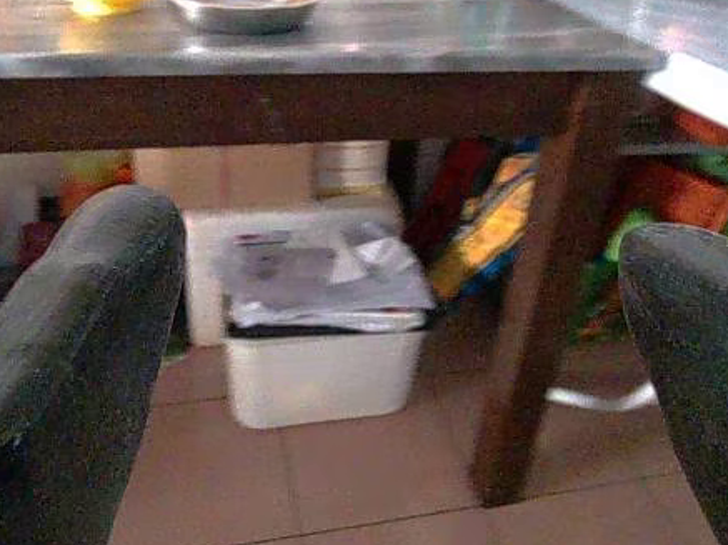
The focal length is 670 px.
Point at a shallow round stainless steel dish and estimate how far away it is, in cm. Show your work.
Position in the image: (255, 12)
Edge pixels: (172, 2), (319, 2)
Span in the image = 319 - 172 = 147 px
Real span: about 13.1 cm
Depth = focal length * real span / span in the image = 670 * 13.1 / 147 = 59.7 cm
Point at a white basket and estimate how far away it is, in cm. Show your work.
Position in the image: (295, 379)
Edge pixels: (228, 383), (411, 377)
Span in the image = sqrt((411 - 228)^2 + (383 - 377)^2) = 183 px
Real span: about 29.6 cm
Depth = focal length * real span / span in the image = 670 * 29.6 / 183 = 108.4 cm
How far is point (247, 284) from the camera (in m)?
1.030
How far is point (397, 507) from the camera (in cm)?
99.3
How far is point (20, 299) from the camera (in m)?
0.071
